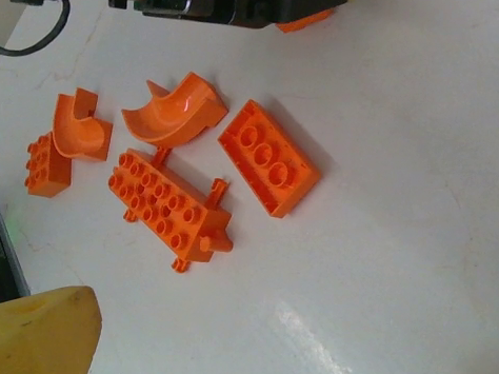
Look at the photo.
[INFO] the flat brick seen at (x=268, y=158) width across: 3 centimetres
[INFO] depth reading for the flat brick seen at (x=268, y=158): 22 centimetres
